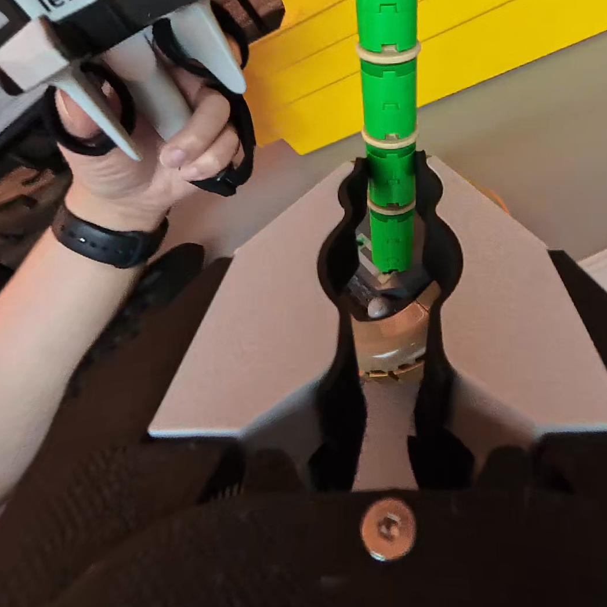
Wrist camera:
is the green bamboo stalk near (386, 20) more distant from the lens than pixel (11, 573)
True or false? True
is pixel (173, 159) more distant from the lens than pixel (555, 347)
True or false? True
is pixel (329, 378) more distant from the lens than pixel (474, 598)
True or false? True
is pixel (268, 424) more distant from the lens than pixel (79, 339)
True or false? False
